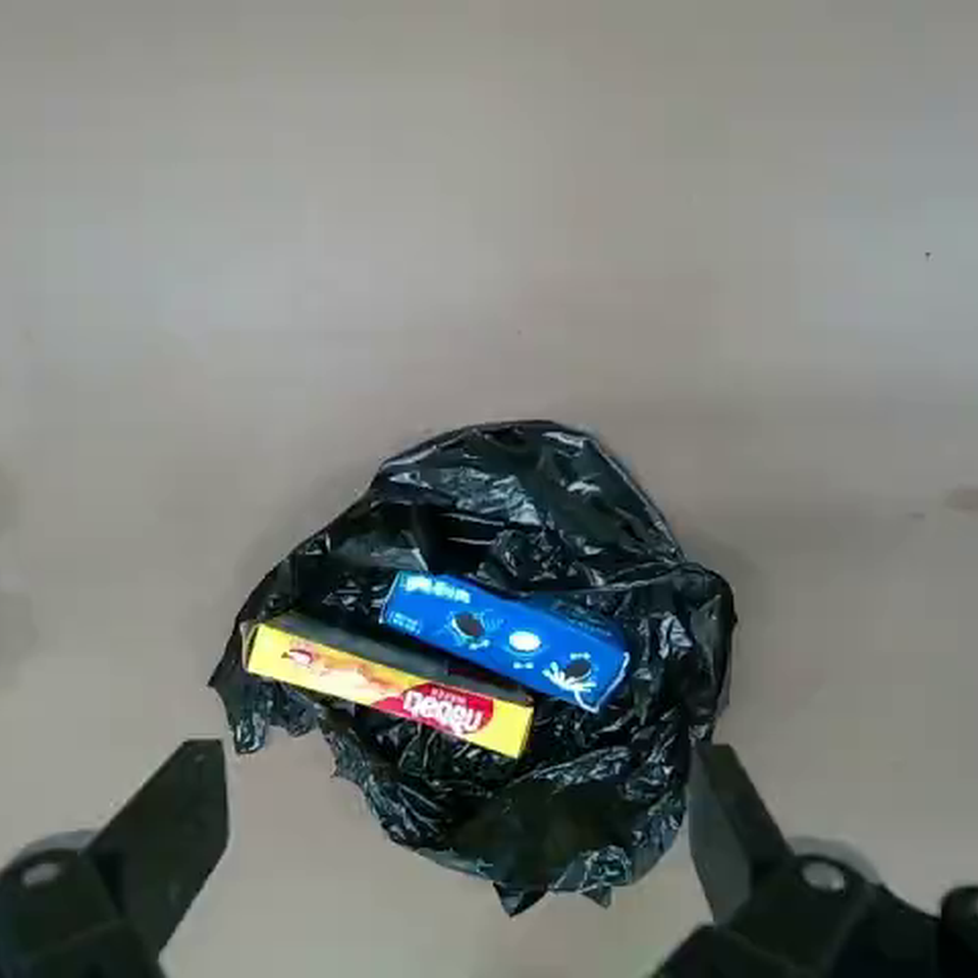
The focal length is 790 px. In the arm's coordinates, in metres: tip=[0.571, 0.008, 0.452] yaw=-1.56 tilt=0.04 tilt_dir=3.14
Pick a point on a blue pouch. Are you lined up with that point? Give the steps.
Blue pouch: pixel (553, 646)
Spot straight below the gripper: (502, 481)
Error right in the picture ≈ 0.036 m
Error up in the picture ≈ -0.125 m
Picture right, in the arm's axes = (cos(yaw), sin(yaw)) = (cos(-1.56), sin(-1.56)) = (0.011, -1.000)
Picture up, in the arm's axes = (-sin(yaw), cos(yaw)) = (1.000, 0.011)
Move = error right × picture right + error up × picture up = 0.036 × (0.011, -1.000) + (-0.125) × (1.000, 0.011) = (-0.125, -0.037) m
Target = tip + move = (0.571, 0.008) + (-0.125, -0.037) = (0.446, -0.029) m
Length of the move = √((-0.125)² + (-0.037)²) = 0.130 m
Lined up (within 0.02 m)? 0.130 ≥ 0.02, so no
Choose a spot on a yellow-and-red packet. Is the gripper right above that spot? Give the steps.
Yellow-and-red packet: pixel (294, 650)
Spot straight below the gripper: (502, 481)
Error right in the picture ≈ -0.143 m
Error up in the picture ≈ -0.117 m
Picture right, in the arm's axes = (cos(yaw), sin(yaw)) = (cos(-1.56), sin(-1.56)) = (0.011, -1.000)
Picture up, in the arm's axes = (-sin(yaw), cos(yaw)) = (1.000, 0.011)
Move = error right × picture right + error up × picture up = -0.143 × (0.011, -1.000) + (-0.117) × (1.000, 0.011) = (-0.119, 0.142) m
Target = tip + move = (0.571, 0.008) + (-0.119, 0.142) = (0.452, 0.150) m
Length of the move = √((-0.119)² + 0.142²) = 0.185 m
Lined up (within 0.02 m)? 0.185 ≥ 0.02, so no
